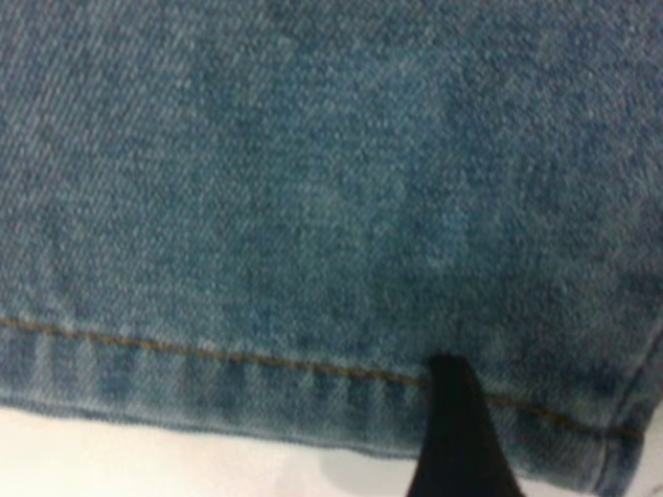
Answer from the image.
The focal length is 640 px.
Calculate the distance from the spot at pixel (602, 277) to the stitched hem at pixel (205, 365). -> Best guess: 2.6 in.
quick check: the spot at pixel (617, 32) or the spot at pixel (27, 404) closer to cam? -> The spot at pixel (617, 32) is closest.
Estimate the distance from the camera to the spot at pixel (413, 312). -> Roughly 4.1 in from the viewpoint.
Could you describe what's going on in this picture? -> A piece of blue denim fabric fills most of the view, with a line of orange-brown stitching running along its lower edge. It lies on a pale, whitish surface. A dark, finger-like shape, probably part of the gripper, reaches in from the bottom and overlaps the edge of the cloth.
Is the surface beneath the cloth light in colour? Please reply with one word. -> Yes
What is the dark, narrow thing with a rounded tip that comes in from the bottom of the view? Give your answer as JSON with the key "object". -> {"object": "gripper finger"}
